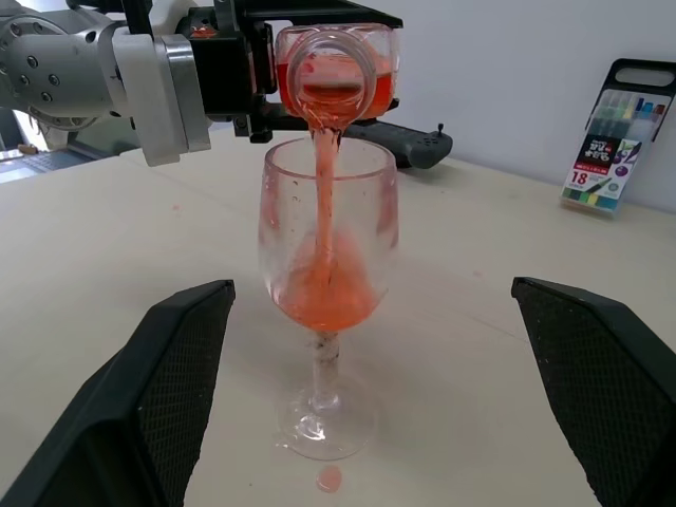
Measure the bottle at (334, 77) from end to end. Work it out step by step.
True size ~ 5.3 cm
Endpoints: (278, 79), (396, 75)
Size in the image = sqrt((396 - 278)**2 + (79 - 75)**2) = 118 px
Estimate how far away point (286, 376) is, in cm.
29.5
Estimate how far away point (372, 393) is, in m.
0.28
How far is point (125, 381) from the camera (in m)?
0.06
